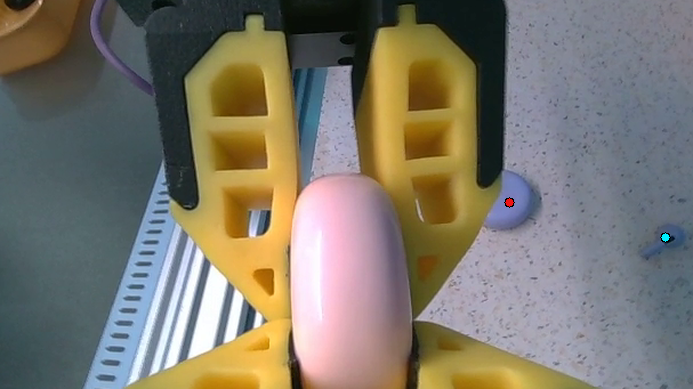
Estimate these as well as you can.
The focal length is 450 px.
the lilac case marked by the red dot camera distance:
34 cm
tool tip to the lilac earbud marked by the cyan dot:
30 cm
